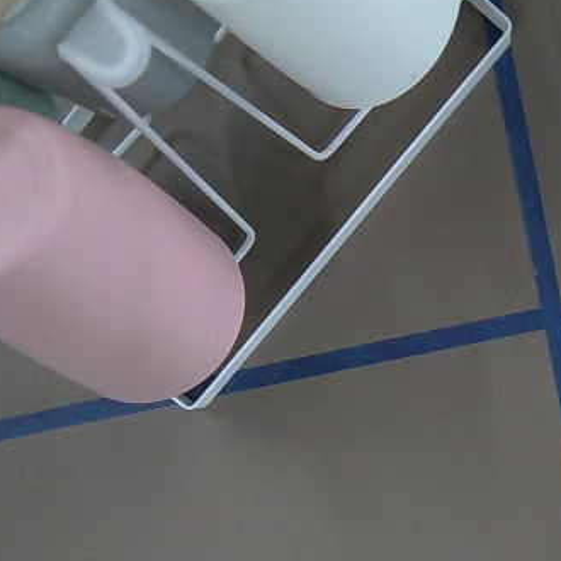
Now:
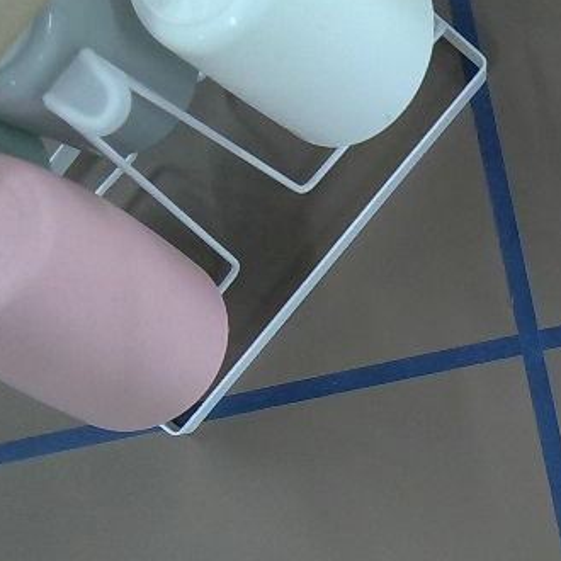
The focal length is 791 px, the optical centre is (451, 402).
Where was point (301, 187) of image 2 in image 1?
[320, 154]
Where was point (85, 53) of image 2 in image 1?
[102, 1]
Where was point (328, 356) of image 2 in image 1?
[346, 329]
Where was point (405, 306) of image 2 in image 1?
[424, 279]
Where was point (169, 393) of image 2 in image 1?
[182, 364]
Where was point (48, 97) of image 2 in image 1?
[63, 47]
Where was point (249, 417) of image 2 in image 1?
[263, 391]
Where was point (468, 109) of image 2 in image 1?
[491, 75]
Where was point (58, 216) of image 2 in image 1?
[72, 173]
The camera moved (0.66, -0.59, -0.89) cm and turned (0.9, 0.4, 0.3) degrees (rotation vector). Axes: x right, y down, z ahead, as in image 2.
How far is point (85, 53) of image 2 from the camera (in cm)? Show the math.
In image 1: (102, 1)
Lens distortion: small
With the camera's turn undone = (102, 1) rotated by (-0.9, -0.4, -0.3) degrees = (96, 17)
Parallax in y = 17 - 53 = -36 px
Pixels from centre = 17 - 402 = -385 px
Depth = (focal length * move down - pixels from centre * move ahead) / parallax = (791 * (-0.59) - (-385) * (-0.89)) / (-36) = (-466.69 - 342.65) / (-36) = -809.34 / (-36) = 22.5 cm
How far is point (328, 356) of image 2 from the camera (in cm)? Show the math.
In image 1: (346, 329)
Lens distortion: small
With the camera's turn undone = (346, 329) rotated by (-0.9, -0.4, -0.3) degrees = (340, 342)
Parallax in y = 342 - 356 = -14 px
Pixels from centre = 342 - 402 = -60 px
Depth = (focal length * move down - pixels from centre * move ahead) / parallax = (791 * (-0.59) - (-60) * (-0.89)) / (-14) = (-466.69 - 53.4) / (-14) = -520.09 / (-14) = 37.1 cm
